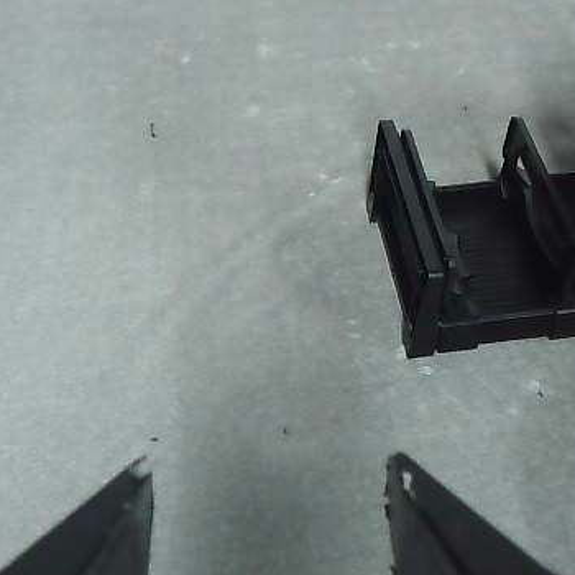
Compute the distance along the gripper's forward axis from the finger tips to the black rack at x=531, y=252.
344 millimetres along the approach axis.
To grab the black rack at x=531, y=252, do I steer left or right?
I'd say right.
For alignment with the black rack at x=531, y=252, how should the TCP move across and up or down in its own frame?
Shift 161 millimetres right and 64 millimetres down.
